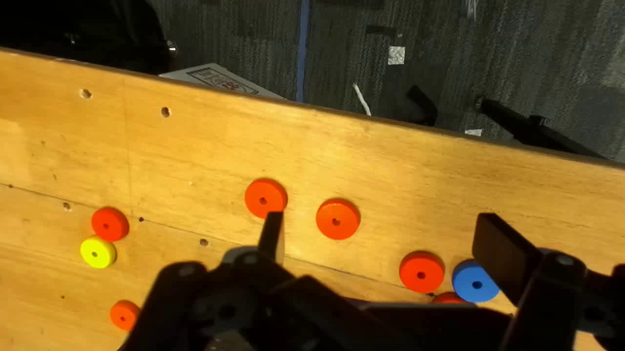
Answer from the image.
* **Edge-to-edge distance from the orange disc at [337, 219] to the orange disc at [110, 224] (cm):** 20.6 cm
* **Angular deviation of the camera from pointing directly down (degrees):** 24°
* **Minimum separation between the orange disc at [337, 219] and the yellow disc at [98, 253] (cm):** 23.4 cm
